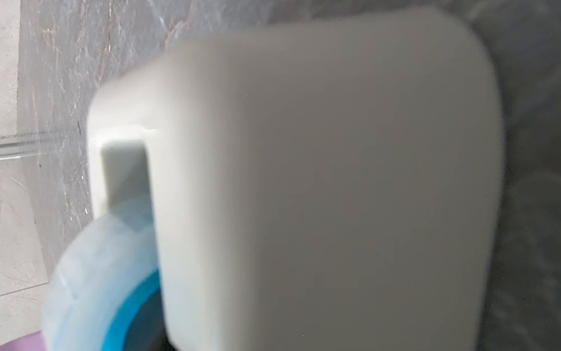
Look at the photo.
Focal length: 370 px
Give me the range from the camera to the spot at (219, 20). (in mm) about 115 millimeters
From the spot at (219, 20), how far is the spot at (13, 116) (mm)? about 686 millimeters
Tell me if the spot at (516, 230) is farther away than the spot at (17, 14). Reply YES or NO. NO
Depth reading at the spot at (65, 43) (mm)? about 247 millimeters
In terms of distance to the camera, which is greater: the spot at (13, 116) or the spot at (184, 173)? the spot at (13, 116)
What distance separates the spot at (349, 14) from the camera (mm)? about 84 millimeters
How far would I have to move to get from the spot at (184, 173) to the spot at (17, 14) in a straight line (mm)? about 505 millimeters
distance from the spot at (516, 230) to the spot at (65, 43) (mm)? about 276 millimeters
